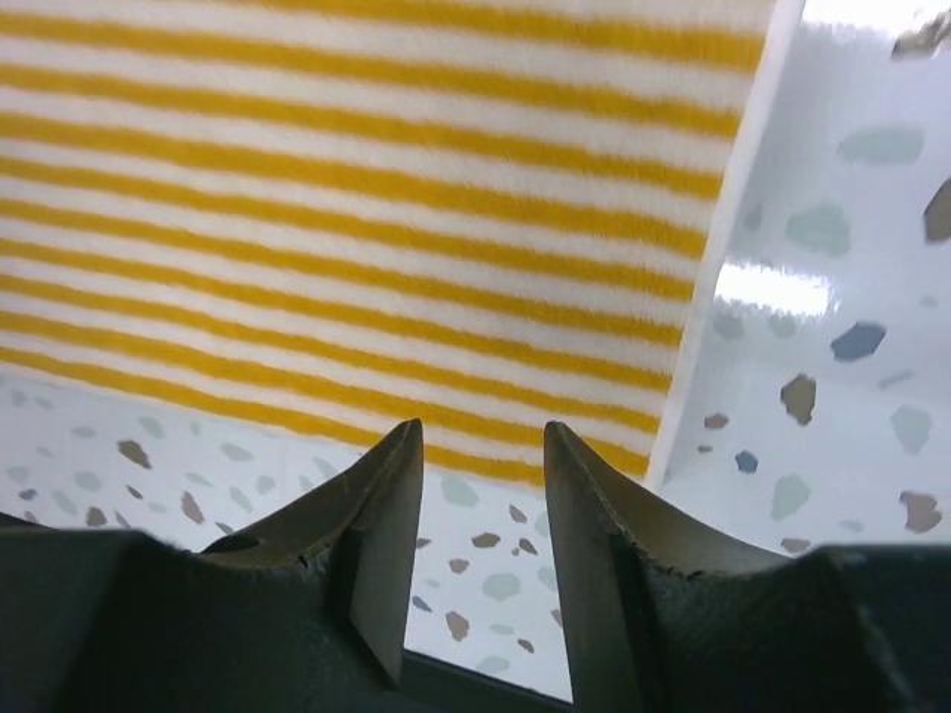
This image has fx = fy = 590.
> distance left right from fingers to the striped cloth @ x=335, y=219? Report lengths in centimeters. Number only. Use signs: + is right.
-5.4
> What's the range from the camera to the striped cloth? Report lengths in centimeters. Number only.
21.2
